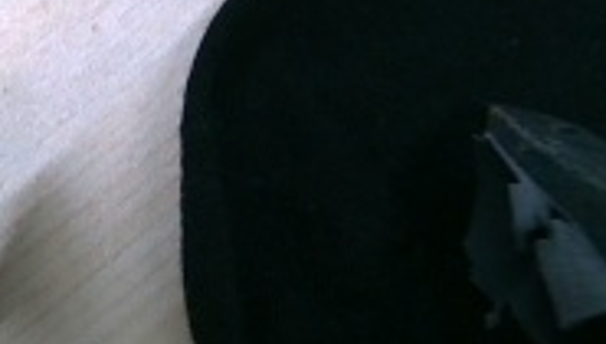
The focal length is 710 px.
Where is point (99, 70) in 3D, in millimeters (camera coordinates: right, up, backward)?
(-33, 17, -113)

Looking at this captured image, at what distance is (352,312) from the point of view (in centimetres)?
9.5

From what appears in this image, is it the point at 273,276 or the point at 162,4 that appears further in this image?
the point at 162,4

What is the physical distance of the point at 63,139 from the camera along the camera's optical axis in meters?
0.110

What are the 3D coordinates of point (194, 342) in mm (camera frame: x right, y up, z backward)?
(-15, -23, -99)

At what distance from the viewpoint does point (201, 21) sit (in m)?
0.113

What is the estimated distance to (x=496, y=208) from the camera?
0.095 m

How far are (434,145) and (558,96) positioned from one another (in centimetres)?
1.9

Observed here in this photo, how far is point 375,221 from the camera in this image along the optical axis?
99 millimetres

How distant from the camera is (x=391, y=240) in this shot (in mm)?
99

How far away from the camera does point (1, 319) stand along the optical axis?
0.337 ft

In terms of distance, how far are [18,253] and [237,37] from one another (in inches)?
1.86

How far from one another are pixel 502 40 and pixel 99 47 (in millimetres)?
62

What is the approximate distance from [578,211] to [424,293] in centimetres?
2.3

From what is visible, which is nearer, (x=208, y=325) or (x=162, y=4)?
(x=208, y=325)

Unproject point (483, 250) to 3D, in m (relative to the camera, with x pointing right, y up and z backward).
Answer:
(0.022, -0.010, -0.097)

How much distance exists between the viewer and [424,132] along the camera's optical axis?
0.103m

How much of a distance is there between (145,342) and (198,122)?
0.110ft

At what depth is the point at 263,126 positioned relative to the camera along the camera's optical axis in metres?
0.100

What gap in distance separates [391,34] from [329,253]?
0.033 meters
